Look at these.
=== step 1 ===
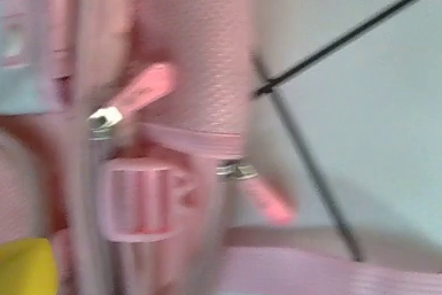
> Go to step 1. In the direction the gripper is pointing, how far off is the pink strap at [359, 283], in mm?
57
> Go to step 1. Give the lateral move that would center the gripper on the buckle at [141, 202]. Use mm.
left by 44
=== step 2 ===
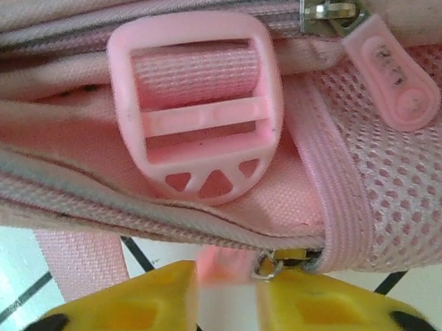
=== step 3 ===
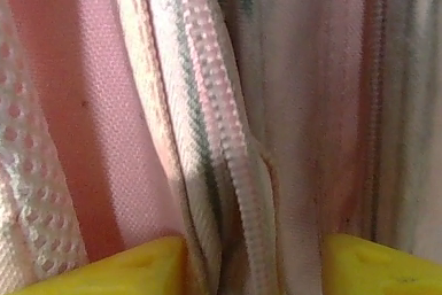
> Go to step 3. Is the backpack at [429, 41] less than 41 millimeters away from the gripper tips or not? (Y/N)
N.
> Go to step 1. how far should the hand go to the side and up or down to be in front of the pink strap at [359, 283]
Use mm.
right by 43, then down by 73
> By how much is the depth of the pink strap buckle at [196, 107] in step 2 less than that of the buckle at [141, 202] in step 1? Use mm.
115
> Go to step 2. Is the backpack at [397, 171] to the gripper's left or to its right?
right
